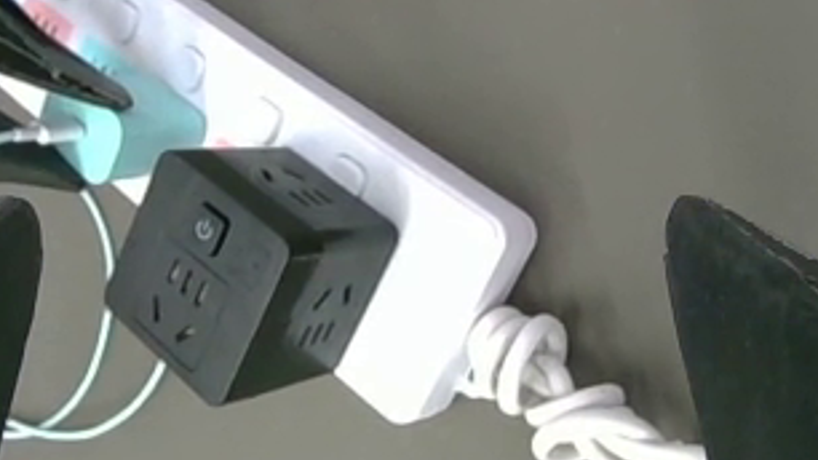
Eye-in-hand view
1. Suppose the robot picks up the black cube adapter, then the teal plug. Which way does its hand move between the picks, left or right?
left
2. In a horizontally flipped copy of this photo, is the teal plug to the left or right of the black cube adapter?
right
